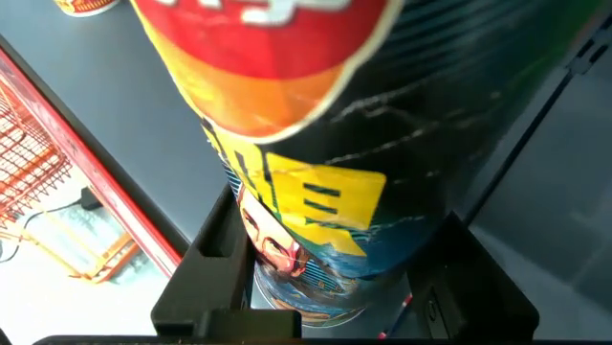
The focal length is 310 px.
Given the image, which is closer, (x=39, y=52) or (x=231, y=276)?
(x=231, y=276)

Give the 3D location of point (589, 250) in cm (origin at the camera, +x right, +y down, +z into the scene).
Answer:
(17.3, 4.8, 19.0)

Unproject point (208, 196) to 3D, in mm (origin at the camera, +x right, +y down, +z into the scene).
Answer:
(-65, 17, 214)

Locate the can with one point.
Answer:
(316, 144)

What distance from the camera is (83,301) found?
102.4 centimetres

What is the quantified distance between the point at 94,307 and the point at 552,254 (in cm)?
123.5

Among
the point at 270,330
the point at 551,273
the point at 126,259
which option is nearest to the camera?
the point at 270,330

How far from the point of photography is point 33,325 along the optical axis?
1012 mm

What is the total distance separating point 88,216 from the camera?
45.91 inches

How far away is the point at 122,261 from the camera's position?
3.446 feet

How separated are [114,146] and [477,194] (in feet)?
0.883

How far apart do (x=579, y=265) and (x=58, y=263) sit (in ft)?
4.553

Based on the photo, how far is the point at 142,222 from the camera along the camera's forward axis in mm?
210

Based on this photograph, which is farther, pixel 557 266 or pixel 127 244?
pixel 127 244

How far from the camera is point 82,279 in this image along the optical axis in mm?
1054

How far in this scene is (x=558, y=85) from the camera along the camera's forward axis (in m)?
0.246

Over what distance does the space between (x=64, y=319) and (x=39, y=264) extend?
0.237 m

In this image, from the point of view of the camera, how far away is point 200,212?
0.209 m
